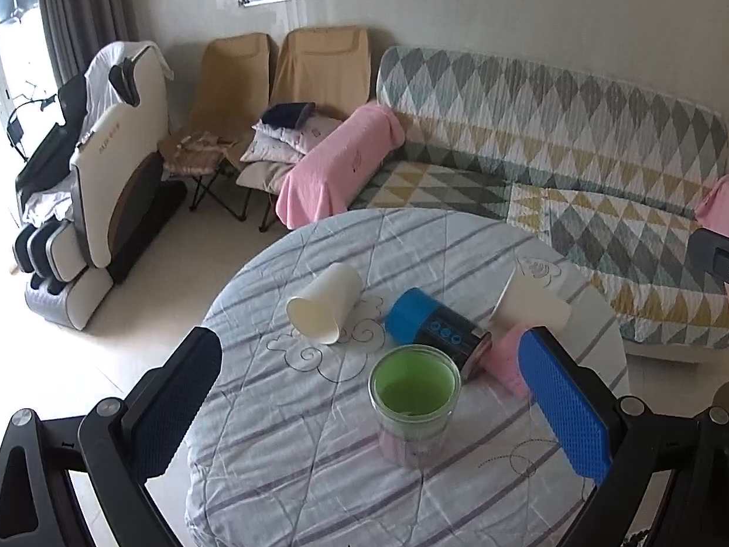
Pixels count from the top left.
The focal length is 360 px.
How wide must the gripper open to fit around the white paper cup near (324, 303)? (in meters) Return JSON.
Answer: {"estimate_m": 0.062}
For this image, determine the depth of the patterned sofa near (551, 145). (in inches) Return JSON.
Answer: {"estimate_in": 48.1}
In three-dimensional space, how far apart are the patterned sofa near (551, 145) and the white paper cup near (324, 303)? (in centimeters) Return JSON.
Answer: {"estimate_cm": 118.7}
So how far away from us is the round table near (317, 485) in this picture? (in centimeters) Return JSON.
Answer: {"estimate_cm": 28.3}
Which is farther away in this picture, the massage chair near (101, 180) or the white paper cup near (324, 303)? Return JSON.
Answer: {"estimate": "massage chair"}
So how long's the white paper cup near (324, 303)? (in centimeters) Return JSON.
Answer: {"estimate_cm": 10.1}
